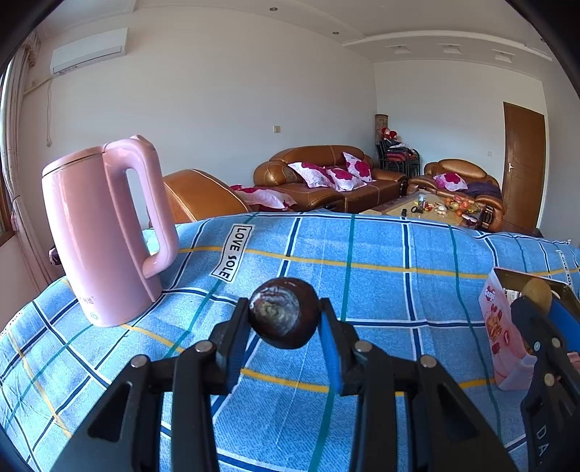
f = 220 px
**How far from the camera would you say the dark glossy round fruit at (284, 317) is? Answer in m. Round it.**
Its depth is about 0.10 m.

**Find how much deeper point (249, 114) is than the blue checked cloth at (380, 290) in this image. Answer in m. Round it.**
It's 1.91 m farther away.

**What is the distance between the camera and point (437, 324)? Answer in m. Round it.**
The camera is 0.19 m from point (437, 324).

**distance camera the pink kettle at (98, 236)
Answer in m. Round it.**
0.18 m from the camera.

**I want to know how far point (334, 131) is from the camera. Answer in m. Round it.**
Its depth is about 3.00 m.

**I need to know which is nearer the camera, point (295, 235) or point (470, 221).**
That would be point (295, 235).

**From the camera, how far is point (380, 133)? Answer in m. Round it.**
It's 3.39 m away.

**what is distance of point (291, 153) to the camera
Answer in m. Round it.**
2.44 m, roughly.

